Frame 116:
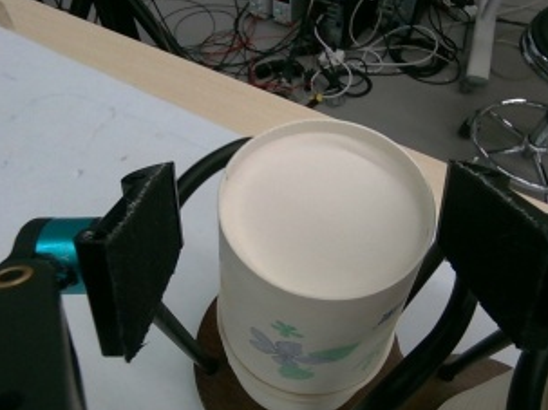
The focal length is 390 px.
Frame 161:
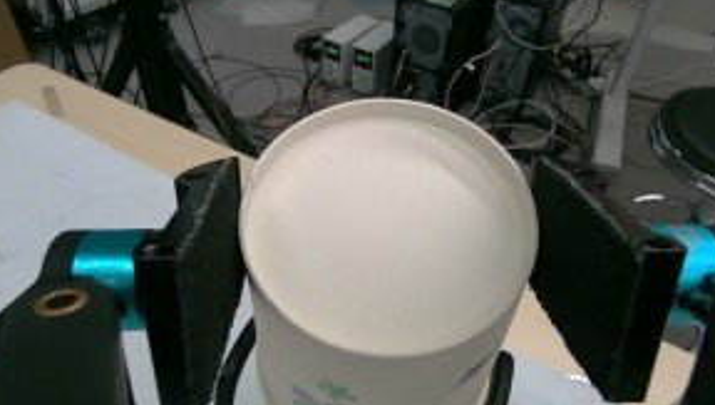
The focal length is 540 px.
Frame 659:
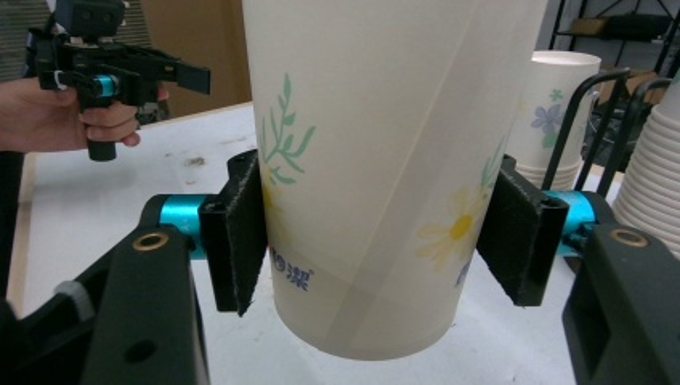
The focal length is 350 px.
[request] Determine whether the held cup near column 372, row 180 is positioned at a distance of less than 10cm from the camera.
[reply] Yes
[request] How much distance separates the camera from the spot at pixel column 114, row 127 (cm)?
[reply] 34.3cm
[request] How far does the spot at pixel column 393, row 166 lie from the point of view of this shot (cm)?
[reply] 6.2cm
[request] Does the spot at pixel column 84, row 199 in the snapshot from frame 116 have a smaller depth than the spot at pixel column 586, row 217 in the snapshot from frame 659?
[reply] No
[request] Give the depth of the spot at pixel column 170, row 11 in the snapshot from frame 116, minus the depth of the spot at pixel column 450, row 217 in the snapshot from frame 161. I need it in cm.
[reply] 155.7cm
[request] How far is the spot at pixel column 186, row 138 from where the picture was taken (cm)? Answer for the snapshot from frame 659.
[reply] 50.3cm
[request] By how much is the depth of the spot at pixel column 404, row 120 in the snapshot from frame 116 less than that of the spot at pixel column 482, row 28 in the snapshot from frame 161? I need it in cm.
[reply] 30.4cm
